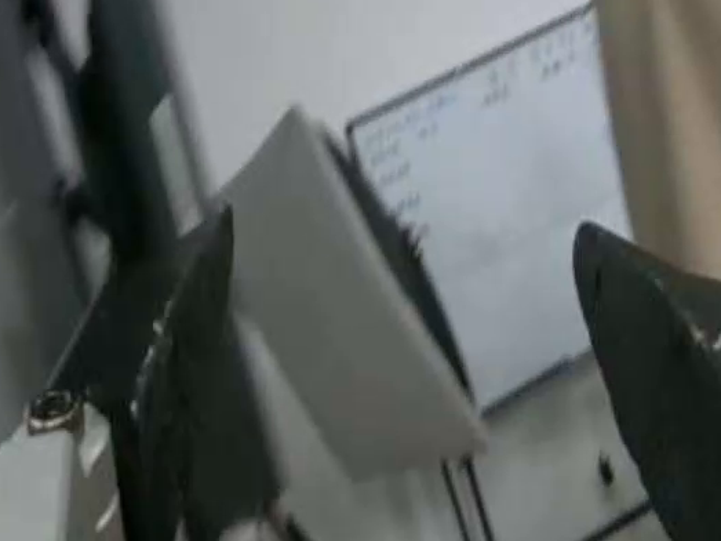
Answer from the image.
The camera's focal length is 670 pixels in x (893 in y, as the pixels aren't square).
distance from camera to pixel (x=434, y=108), in centimeters?
=> Approx. 259 centimeters.
I want to know how far pixel (x=689, y=33) is from the camera. I need it in centimeters.
=> Approx. 78 centimeters.
Report the depth value at pixel (x=324, y=472). I need it in centimeters.
=> Approx. 248 centimeters.
Taking 200 centimeters as the threshold, is pixel (x=532, y=124) beyond it from the camera?
=> Yep.
Looking at this photo, what's the depth of pixel (x=596, y=133), in centimeters?
=> Approx. 265 centimeters.
Can you tell how far pixel (x=571, y=348) is from the camera, in centimeters?
=> Approx. 257 centimeters.
Not the pixel distance, the real one: how far is pixel (x=689, y=33) from pixel (x=532, y=124), in centimeters?
=> Approx. 188 centimeters.
